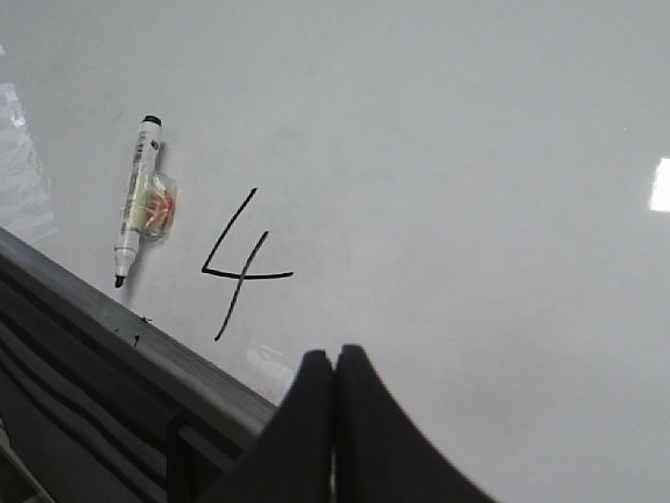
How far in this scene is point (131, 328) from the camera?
384mm

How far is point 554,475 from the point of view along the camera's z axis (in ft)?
0.817

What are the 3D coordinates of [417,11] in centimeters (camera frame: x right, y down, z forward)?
(5.4, -15.7, 37.2)

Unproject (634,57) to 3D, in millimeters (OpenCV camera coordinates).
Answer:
(154, -99, 293)

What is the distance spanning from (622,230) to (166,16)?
415 millimetres

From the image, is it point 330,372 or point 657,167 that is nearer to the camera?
point 330,372

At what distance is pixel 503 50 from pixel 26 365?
0.578m

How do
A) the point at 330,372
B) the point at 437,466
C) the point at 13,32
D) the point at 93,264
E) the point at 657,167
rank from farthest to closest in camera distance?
the point at 13,32 → the point at 93,264 → the point at 657,167 → the point at 330,372 → the point at 437,466

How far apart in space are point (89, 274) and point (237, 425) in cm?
18.6

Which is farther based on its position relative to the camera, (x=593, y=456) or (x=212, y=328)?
(x=212, y=328)

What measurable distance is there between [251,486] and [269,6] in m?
0.433

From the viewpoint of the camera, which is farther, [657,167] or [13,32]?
[13,32]

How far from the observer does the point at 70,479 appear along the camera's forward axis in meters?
0.691

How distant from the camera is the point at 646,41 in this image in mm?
293

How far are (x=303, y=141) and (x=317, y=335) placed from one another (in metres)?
0.133

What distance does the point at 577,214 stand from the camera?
28.0 cm

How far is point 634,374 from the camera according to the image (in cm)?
24.7

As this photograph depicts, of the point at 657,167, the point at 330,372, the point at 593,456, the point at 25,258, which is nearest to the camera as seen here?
the point at 330,372

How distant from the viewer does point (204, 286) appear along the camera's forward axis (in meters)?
0.374

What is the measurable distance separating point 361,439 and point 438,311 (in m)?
0.223

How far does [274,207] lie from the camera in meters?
0.372

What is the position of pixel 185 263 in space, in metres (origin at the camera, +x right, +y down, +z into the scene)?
(-0.101, 0.008, 0.388)

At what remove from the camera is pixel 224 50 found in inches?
17.66
